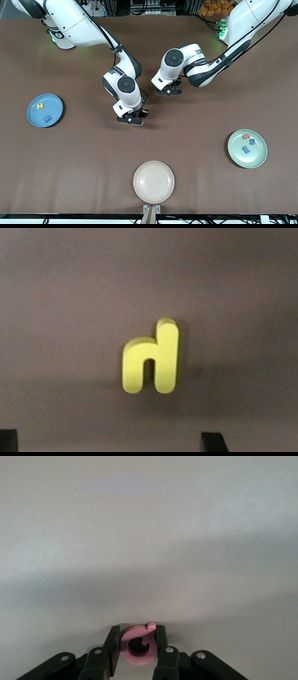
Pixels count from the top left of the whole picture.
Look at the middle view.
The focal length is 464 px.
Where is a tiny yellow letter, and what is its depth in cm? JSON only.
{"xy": [153, 357], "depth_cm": 20.0}
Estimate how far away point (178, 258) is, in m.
0.194
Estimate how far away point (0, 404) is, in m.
0.213
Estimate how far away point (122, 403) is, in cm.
21.6
